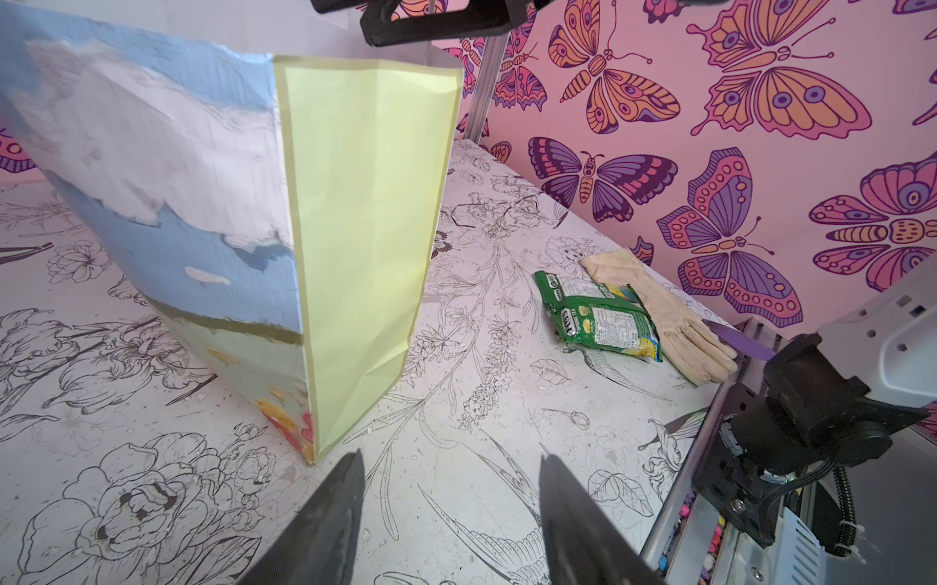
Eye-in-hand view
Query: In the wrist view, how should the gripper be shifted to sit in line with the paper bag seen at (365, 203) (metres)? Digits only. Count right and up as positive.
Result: (-0.044, 0.048)
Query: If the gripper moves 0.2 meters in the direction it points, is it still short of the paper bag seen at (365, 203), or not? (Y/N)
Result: N
